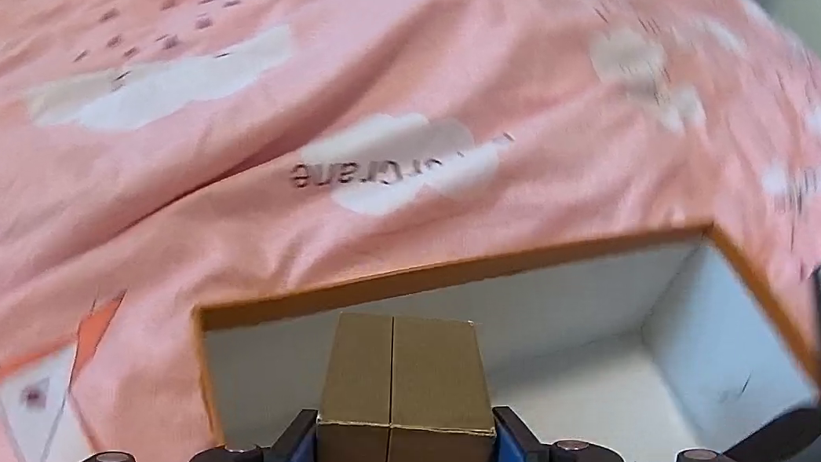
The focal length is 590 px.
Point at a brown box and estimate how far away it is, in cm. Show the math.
Pixel: (354, 418)
Edge pixels: (318, 440), (388, 446)
Apparent span = √((388 - 318)² + (446 - 440)²) = 70 px
True span ≈ 1.6 cm
Distance from the camera = focal length × true span / apparent span = 590 × 1.6 / 70 = 13.5 cm
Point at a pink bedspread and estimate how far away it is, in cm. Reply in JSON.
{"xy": [166, 117], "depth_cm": 36.5}
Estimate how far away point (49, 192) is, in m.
0.303
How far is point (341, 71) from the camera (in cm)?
41.6
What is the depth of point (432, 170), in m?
0.411
